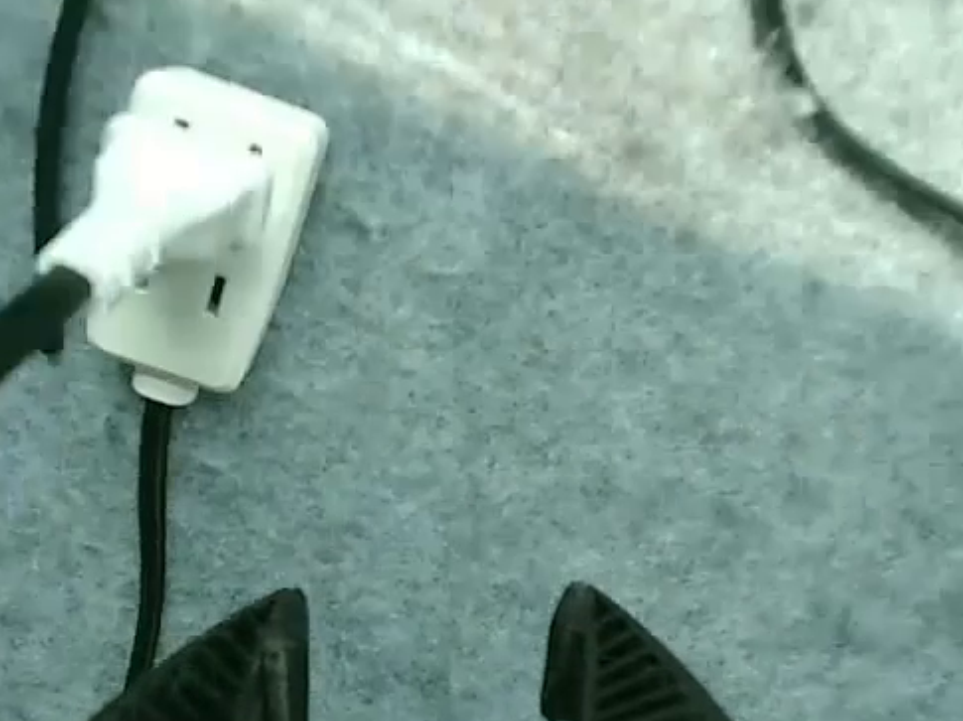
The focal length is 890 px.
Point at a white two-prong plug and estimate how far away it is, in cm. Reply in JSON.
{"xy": [183, 241], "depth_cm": 13.0}
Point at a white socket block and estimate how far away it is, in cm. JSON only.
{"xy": [191, 326], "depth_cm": 15.9}
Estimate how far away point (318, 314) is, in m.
0.168
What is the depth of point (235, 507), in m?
0.180
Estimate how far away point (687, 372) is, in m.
0.172
